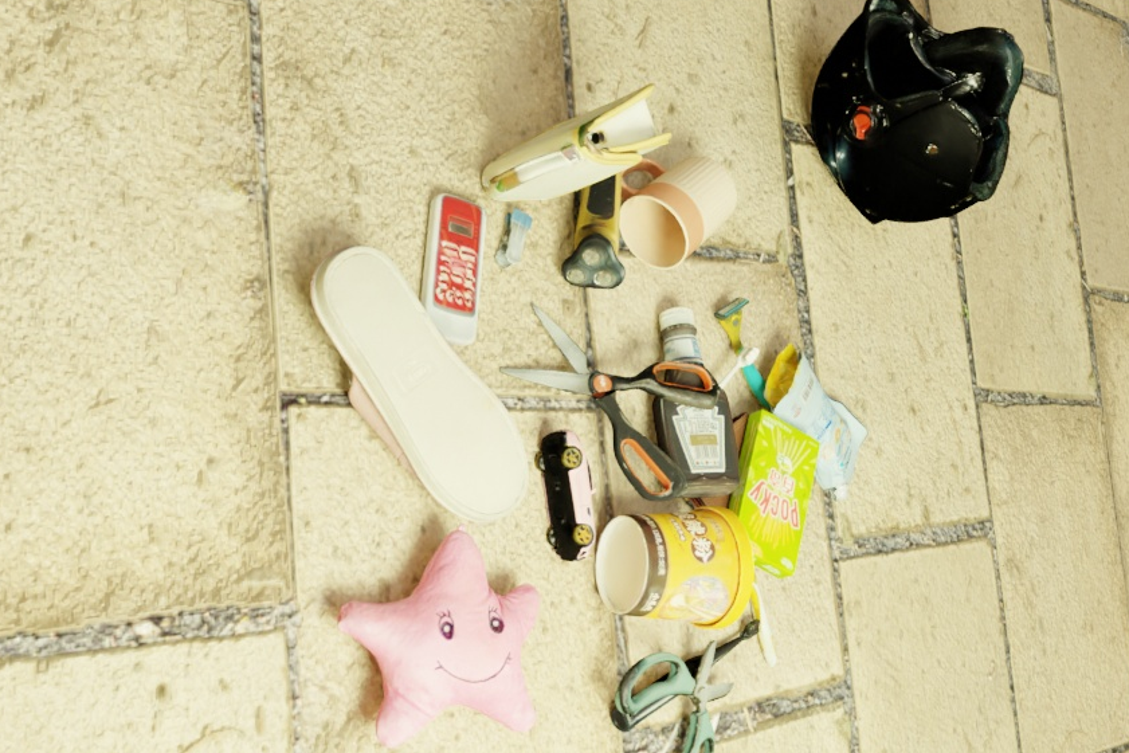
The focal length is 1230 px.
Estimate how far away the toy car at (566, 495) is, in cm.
113.7
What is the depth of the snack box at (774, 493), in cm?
127.3
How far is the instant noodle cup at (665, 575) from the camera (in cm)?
117.0
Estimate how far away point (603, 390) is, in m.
1.164
